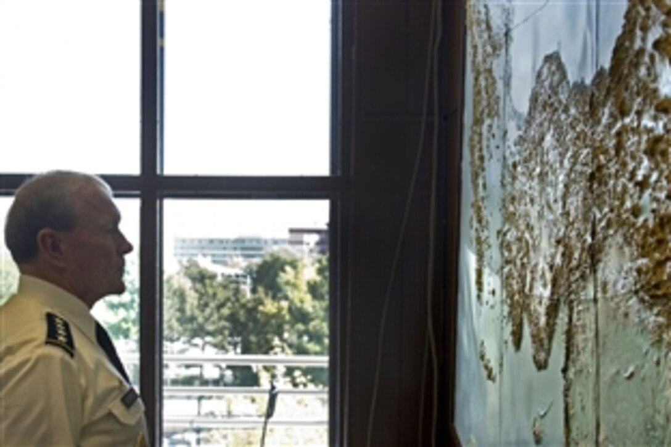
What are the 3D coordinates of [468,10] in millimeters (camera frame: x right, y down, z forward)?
(367, -590, 1897)

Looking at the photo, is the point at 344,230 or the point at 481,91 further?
the point at 344,230

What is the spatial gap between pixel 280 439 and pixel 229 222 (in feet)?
2.87

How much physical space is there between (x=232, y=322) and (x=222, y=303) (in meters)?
0.08

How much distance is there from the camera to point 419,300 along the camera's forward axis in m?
2.48

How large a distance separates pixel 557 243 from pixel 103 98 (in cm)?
214

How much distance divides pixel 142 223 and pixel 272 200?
49 cm

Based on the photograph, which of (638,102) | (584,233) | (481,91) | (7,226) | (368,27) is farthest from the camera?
(368,27)

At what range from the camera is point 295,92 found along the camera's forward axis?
2631 mm

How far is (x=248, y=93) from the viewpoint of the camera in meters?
2.64

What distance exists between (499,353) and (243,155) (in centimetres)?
151

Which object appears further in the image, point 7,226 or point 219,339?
point 219,339

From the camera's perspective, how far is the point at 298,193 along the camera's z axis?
8.45 feet

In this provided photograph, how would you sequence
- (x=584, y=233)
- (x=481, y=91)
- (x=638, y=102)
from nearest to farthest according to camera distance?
1. (x=638, y=102)
2. (x=584, y=233)
3. (x=481, y=91)

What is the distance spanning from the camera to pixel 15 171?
260cm

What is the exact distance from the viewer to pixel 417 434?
2484 millimetres

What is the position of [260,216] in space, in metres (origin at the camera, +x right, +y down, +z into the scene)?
(-0.29, -0.03, 2.62)

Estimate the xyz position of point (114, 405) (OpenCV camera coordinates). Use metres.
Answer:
(-0.40, 0.33, 1.26)

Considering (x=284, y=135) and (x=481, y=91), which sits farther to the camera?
(x=284, y=135)

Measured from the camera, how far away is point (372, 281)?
8.20 feet

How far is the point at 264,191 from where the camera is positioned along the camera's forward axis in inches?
101

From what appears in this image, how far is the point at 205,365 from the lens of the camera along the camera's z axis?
266cm

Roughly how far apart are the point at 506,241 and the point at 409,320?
1245 millimetres
